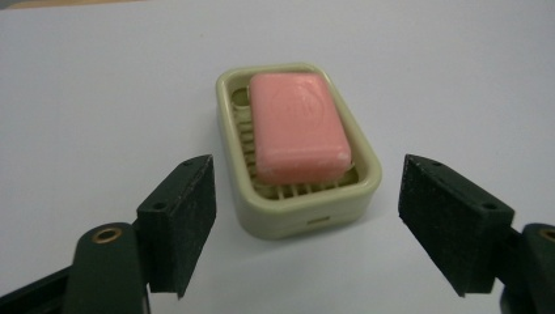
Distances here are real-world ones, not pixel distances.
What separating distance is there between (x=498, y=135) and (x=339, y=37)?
179mm

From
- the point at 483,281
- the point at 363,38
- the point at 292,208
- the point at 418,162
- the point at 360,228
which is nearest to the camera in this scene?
the point at 483,281

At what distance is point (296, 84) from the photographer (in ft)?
0.596

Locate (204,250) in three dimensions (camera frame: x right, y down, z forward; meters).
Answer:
(-0.041, 0.053, 0.161)

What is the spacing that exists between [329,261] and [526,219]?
0.462 ft

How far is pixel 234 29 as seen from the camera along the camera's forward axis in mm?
304

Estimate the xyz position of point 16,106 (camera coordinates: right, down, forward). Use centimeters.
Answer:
(-19.9, -3.9, 21.5)

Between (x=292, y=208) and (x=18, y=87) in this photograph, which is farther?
(x=18, y=87)

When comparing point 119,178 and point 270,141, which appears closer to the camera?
point 270,141

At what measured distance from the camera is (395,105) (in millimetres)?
249

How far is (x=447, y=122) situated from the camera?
0.790ft

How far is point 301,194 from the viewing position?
6.30 inches

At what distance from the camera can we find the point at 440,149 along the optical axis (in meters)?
0.221

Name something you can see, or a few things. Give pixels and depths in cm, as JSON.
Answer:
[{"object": "soap", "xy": [297, 123], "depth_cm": 16.2}, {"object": "dish", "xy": [308, 219], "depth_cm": 15.9}]

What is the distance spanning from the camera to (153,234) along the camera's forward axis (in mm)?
69

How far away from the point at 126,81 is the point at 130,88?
10mm

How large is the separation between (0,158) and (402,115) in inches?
11.66

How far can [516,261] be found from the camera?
65 millimetres
